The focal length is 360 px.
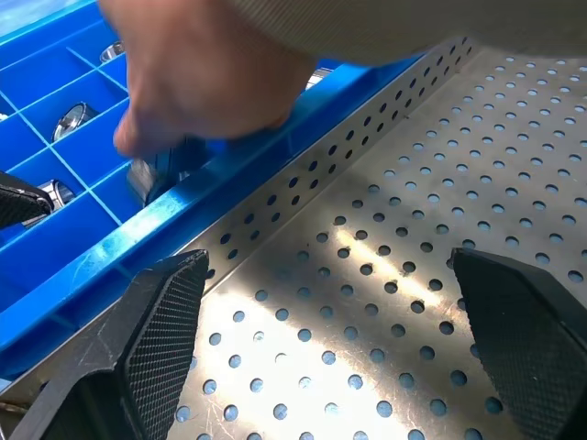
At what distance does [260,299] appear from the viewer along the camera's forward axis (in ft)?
0.646

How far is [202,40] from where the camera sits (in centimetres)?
8.8

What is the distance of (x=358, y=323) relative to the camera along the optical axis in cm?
18.4

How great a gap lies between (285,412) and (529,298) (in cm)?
12.8

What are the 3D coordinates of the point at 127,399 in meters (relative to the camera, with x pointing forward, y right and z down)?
(0.058, -0.026, 0.029)

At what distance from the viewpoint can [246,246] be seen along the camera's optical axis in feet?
0.665

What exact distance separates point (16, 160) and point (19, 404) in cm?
16.6

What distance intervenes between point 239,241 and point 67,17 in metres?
0.219

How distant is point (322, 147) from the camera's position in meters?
0.204

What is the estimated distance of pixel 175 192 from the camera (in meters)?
0.155

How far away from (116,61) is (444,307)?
0.864ft

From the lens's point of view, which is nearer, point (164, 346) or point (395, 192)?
point (164, 346)

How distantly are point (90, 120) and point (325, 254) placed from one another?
160mm

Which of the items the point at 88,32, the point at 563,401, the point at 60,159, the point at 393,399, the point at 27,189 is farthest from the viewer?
the point at 88,32

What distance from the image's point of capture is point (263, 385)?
17.0 cm

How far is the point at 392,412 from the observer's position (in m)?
0.160

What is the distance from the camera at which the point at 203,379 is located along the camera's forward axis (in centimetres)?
17.4

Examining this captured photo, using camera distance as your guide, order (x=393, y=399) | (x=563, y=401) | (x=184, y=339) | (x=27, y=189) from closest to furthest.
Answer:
(x=563, y=401), (x=184, y=339), (x=27, y=189), (x=393, y=399)

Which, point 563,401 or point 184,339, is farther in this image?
point 184,339

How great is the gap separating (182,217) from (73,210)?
66 mm

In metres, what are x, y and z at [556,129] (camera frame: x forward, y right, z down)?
(0.249, 0.185, -0.063)

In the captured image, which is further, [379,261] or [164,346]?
[379,261]

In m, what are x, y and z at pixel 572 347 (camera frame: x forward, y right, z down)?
(0.062, 0.049, 0.022)
